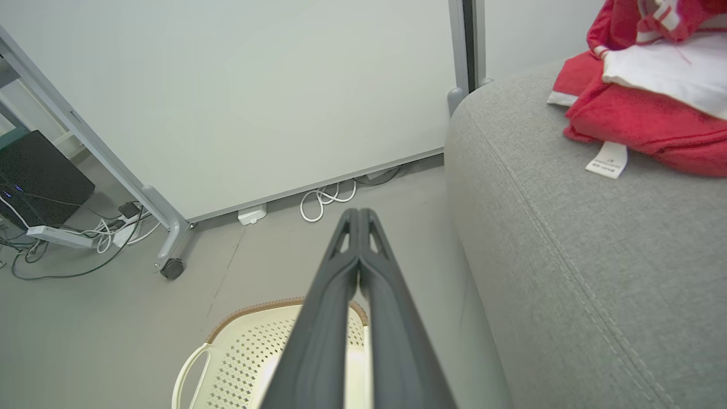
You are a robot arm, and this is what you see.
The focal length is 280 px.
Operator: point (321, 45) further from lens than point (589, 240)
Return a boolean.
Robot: True
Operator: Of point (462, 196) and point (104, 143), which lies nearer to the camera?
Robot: Point (462, 196).
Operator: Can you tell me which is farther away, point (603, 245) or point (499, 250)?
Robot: Point (499, 250).
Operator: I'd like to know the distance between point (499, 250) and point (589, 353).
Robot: 4.6 inches.
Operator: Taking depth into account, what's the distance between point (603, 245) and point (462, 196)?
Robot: 8.3 inches.
